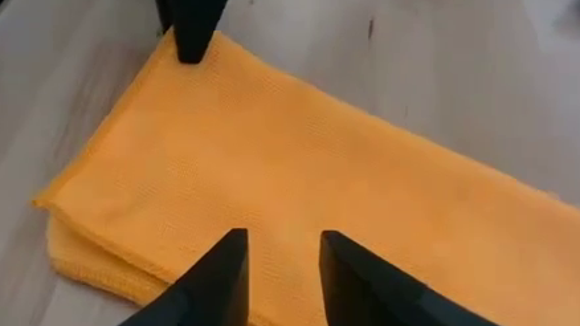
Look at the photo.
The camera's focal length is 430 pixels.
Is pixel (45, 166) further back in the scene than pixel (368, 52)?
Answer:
No.
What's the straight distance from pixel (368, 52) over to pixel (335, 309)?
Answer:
Approximately 242 mm.
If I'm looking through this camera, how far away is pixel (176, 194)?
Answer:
Approximately 198 mm.
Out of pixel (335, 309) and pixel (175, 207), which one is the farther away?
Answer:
Pixel (175, 207).
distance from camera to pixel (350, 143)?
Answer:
Approximately 249 mm.
